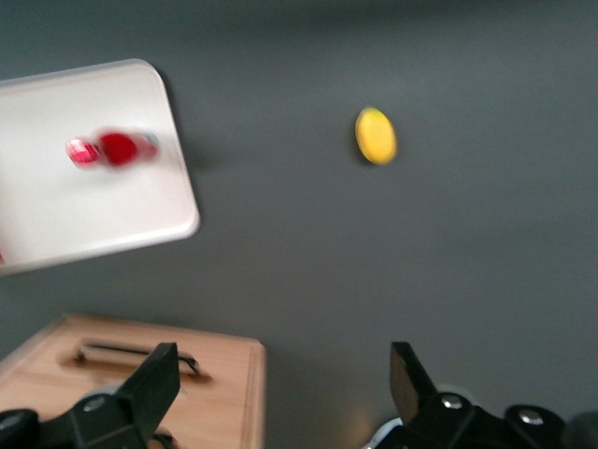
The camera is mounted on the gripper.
Question: How much distance separates the camera from the bottle at [115, 150] in meters? A rough figure will do.
Answer: 0.45

Question: From the viewpoint of this shot, is the tray at [103, 219] under 0.3 m away?
Answer: Nope

Question: Camera-to-surface at [340, 210] range in meters? A rough figure will do.
Answer: 0.60

Question: The surface at [85, 324] is how far from the camera in meters? A rough figure will do.
Answer: 0.58

Question: depth from camera for the surface at [552, 188]
[meters] A rough figure will do.
Answer: 0.63

Question: Tell me the distance from the viewpoint to the surface at [21, 318]. [meters] A rough figure will do.
Answer: 0.59

Question: Taking depth into account, what's the distance between the tray at [103, 219] and the surface at [552, 188] in meters? A rough figure will do.
Answer: 0.76

